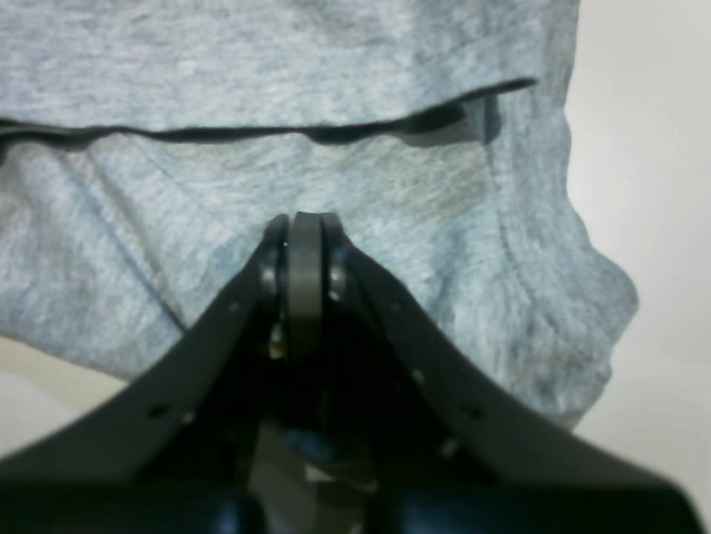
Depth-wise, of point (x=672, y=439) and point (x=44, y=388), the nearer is point (x=44, y=388).
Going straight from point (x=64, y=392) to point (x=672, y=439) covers 21.5 cm.
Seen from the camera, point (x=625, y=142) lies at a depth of 15.2 cm.
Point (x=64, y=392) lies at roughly 12.9 cm from the camera.
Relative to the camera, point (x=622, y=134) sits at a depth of 15.2 cm.
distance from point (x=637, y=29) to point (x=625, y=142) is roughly 4.2 cm
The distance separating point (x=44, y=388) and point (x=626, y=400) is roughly 20.2 cm.
